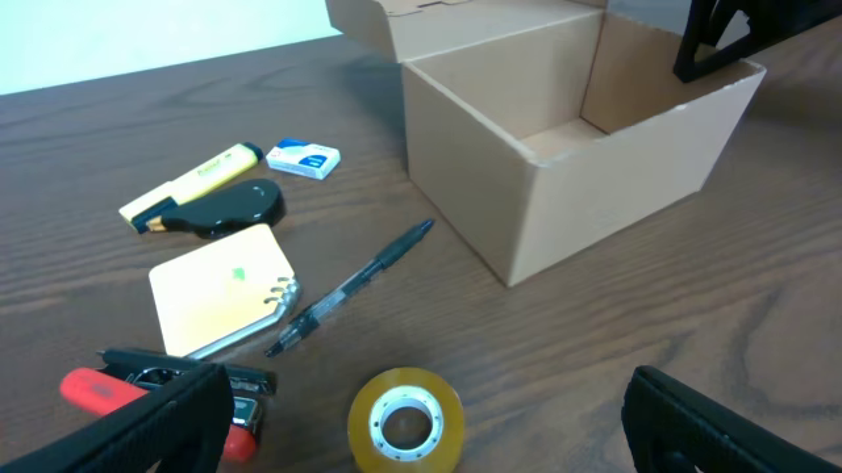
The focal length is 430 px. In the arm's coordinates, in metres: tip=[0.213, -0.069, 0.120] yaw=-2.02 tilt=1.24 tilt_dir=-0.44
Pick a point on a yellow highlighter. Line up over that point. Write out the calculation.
Yellow highlighter: pixel (182, 189)
Spot straight below the gripper: below the image
Error right in the image ~ -0.191 m
Error up in the image ~ 0.214 m
Image right, in the arm's axes = (cos(yaw), sin(yaw)) = (cos(-2.02), sin(-2.02)) = (-0.434, -0.901)
Image up, in the arm's axes = (-sin(yaw), cos(yaw)) = (0.901, -0.434)
Move = error right * image right + error up * image up = -0.191 * (-0.434, -0.901) + 0.214 * (0.901, -0.434) = (0.276, 0.079) m
New position = tip + move = (0.213, -0.069) + (0.276, 0.079) = (0.489, 0.010) m
Length of the move = sqrt(0.276**2 + 0.079**2) = 0.287 m
Already lined up (within 0.02 m)? 0.287 >= 0.02, so no
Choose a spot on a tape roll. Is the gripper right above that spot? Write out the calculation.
Tape roll: pixel (404, 388)
Spot straight below the gripper: below the image
Error right in the image ~ -0.011 m
Error up in the image ~ 0.053 m
Image right, in the arm's axes = (cos(yaw), sin(yaw)) = (cos(-2.02), sin(-2.02)) = (-0.434, -0.901)
Image up, in the arm's axes = (-sin(yaw), cos(yaw)) = (0.901, -0.434)
Move = error right * image right + error up * image up = -0.011 * (-0.434, -0.901) + 0.053 * (0.901, -0.434) = (0.053, -0.013) m
New position = tip + move = (0.213, -0.069) + (0.053, -0.013) = (0.266, -0.082) m
Length of the move = sqrt(0.053**2 + (-0.013)**2) = 0.055 m
Lined up (within 0.02 m)? 0.055 >= 0.02, so no
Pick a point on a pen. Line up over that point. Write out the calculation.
Pen: pixel (311, 317)
Spot straight below the gripper: below the image
Error right in the image ~ -0.070 m
Error up in the image ~ 0.103 m
Image right, in the arm's axes = (cos(yaw), sin(yaw)) = (cos(-2.02), sin(-2.02)) = (-0.434, -0.901)
Image up, in the arm's axes = (-sin(yaw), cos(yaw)) = (0.901, -0.434)
Move = error right * image right + error up * image up = -0.070 * (-0.434, -0.901) + 0.103 * (0.901, -0.434) = (0.123, 0.018) m
New position = tip + move = (0.213, -0.069) + (0.123, 0.018) = (0.336, -0.051) m
Length of the move = sqrt(0.123**2 + 0.018**2) = 0.124 m
Already lined up (within 0.02 m)? 0.124 >= 0.02, so no
